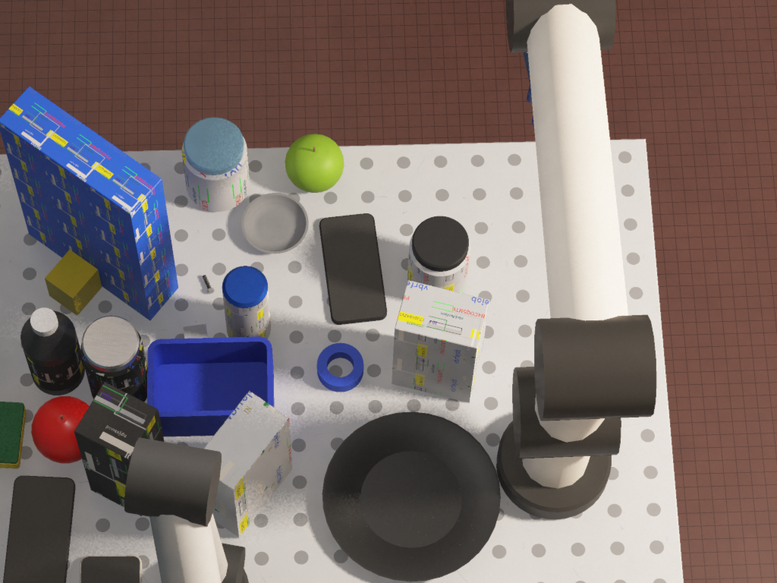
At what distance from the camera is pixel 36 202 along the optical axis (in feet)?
9.459

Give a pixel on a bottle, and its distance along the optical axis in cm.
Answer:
(52, 351), 282.3 cm

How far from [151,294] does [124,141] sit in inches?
36.63

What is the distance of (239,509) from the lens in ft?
9.130

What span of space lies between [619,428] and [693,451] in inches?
37.64

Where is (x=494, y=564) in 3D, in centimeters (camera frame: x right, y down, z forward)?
(12.2, 31.5, 285.8)

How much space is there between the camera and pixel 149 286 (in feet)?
9.486

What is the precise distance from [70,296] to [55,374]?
0.348 feet

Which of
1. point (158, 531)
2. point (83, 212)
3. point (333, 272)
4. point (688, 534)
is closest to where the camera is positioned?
point (158, 531)

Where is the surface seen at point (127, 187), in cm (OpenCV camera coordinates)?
(-28.6, -11.3, 270.4)

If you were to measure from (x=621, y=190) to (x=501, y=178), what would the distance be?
0.148m

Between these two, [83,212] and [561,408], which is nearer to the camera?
[561,408]

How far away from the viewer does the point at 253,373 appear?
294.2 centimetres

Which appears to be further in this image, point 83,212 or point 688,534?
point 688,534

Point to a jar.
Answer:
(114, 357)

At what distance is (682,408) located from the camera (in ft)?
11.971

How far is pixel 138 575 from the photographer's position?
2.836 meters

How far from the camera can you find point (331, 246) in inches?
118.25

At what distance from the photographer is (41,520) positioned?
2.860m
